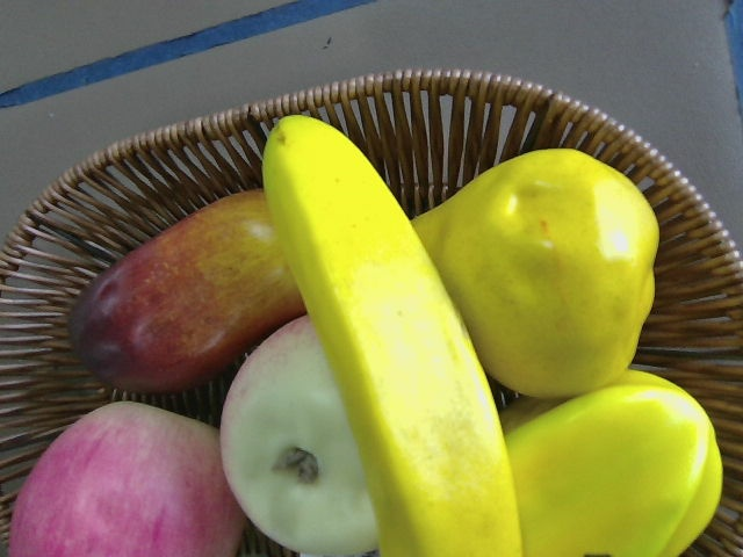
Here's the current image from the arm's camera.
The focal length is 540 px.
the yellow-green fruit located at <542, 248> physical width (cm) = 6
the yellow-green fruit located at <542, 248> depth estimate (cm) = 14
